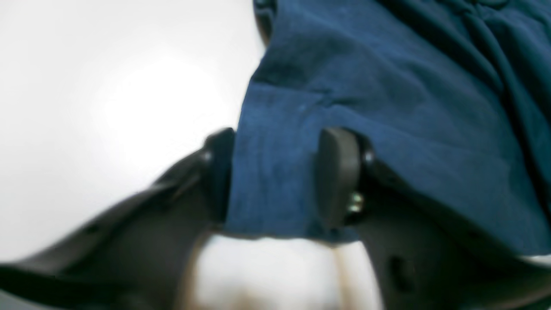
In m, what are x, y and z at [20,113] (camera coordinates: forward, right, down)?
(0.087, -0.099, -0.017)

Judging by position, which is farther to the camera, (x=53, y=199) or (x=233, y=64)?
(x=233, y=64)

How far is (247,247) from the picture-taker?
104 millimetres

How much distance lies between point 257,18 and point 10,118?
0.120 metres

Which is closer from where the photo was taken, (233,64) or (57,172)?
(57,172)

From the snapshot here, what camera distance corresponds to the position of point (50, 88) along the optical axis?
0.092m

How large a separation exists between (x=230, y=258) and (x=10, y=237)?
7.7cm

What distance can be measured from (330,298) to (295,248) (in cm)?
3.1

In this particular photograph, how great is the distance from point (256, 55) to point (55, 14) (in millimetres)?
88

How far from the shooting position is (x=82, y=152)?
3.59 inches

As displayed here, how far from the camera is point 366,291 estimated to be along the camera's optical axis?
0.120m

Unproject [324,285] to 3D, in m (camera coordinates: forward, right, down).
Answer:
(0.114, 0.022, 0.062)

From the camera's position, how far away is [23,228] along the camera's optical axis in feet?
0.265

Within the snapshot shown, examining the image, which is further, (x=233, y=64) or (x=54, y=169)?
(x=233, y=64)

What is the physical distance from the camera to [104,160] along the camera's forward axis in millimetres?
93

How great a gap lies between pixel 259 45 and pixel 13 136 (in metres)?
0.112

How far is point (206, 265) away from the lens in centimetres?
9.9

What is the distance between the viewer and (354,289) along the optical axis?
11.8cm

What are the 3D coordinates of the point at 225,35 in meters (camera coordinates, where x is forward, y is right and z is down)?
(0.124, -0.029, -0.065)

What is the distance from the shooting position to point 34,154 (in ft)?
0.282

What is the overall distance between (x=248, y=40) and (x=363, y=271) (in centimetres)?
13.8
